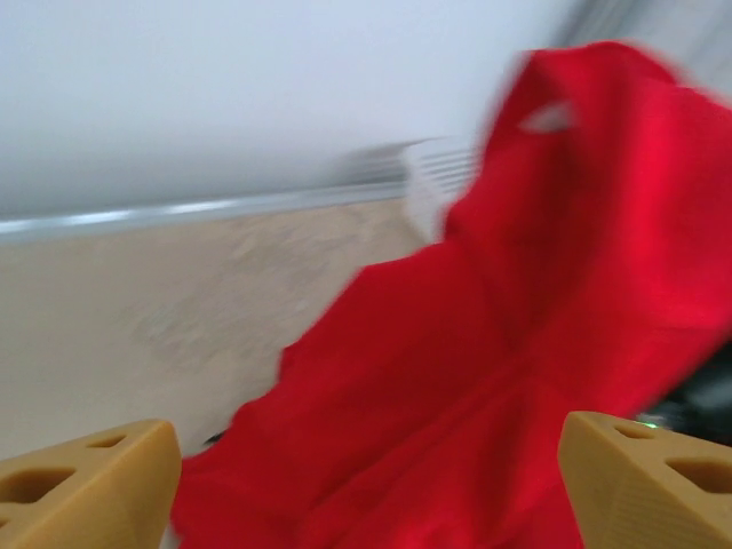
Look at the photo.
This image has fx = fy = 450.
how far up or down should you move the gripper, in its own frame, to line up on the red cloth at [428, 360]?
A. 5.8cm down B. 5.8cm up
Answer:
A
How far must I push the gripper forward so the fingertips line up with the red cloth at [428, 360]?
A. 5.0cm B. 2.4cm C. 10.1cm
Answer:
C
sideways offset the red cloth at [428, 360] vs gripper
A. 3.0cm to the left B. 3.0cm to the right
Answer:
B
